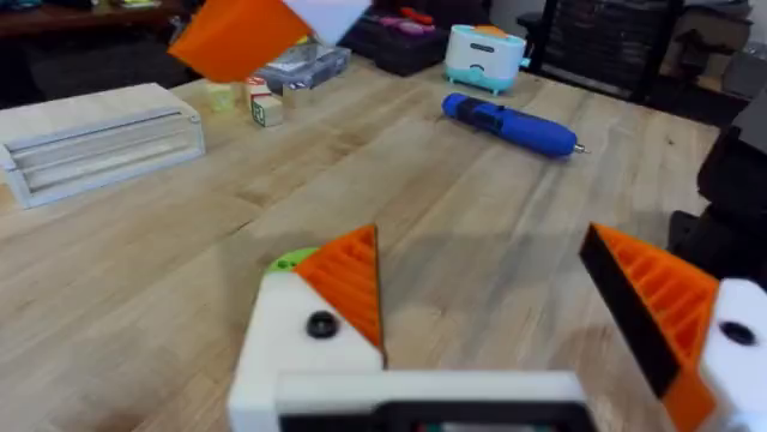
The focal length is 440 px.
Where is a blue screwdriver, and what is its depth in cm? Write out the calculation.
Pixel: (525, 130)
Edge pixels: (445, 98), (584, 152)
Apparent size = sqrt((584 - 445)^2 + (152 - 98)^2) = 149 px
True size: about 22.0 cm
Distance = focal length * true size / apparent size = 440 * 22.0 / 149 = 65.0 cm
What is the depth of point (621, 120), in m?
0.771
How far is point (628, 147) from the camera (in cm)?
68.6
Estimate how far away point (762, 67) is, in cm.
148.7
